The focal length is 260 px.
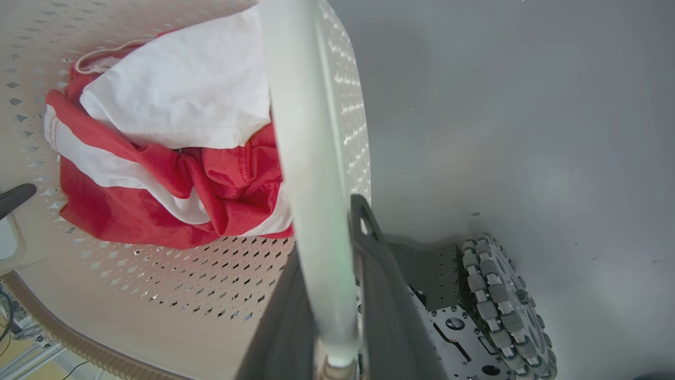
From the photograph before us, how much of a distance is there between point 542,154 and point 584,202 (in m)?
0.112

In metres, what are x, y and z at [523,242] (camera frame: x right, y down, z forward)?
(0.347, 0.106, 0.473)

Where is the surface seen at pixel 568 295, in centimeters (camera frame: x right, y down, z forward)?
(45.8, 21.7, 49.2)

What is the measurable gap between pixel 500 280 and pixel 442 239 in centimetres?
15.6

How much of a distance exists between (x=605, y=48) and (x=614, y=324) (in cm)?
52.8

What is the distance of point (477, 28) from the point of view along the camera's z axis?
35.2 cm

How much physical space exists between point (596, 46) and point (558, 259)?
35.6 centimetres

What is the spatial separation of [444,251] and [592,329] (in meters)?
0.360

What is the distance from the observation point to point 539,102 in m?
0.368

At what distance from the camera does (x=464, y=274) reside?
438 millimetres

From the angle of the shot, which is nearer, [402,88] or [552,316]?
[402,88]

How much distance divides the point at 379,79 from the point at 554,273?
1.606 feet

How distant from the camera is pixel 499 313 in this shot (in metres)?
0.351

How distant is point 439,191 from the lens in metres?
0.474

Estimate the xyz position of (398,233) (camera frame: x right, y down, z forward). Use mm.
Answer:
(132, 101, 547)

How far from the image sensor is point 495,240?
476 mm

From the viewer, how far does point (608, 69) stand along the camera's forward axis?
1.072ft

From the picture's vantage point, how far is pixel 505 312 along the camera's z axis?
0.344 metres

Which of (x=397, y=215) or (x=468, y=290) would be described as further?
(x=397, y=215)

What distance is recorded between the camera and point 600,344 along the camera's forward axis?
20.20 inches
